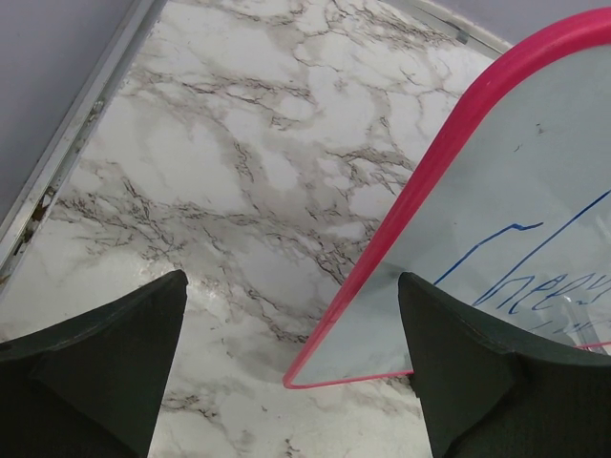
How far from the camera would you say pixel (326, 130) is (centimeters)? 38.5cm.
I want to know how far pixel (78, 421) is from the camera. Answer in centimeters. 8.0cm.
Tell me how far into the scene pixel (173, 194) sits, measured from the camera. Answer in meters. 0.329m.
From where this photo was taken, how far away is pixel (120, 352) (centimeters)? 9.8cm.
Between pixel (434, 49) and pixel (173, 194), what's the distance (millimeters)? 352mm.
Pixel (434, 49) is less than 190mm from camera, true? No.
